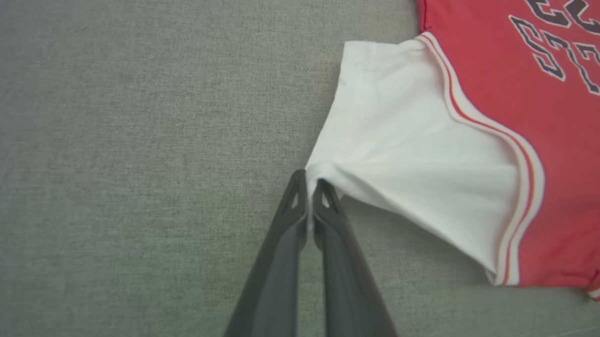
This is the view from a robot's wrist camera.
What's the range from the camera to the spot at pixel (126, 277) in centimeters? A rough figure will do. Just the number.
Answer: 11
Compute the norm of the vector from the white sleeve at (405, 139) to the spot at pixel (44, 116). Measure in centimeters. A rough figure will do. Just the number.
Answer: 19
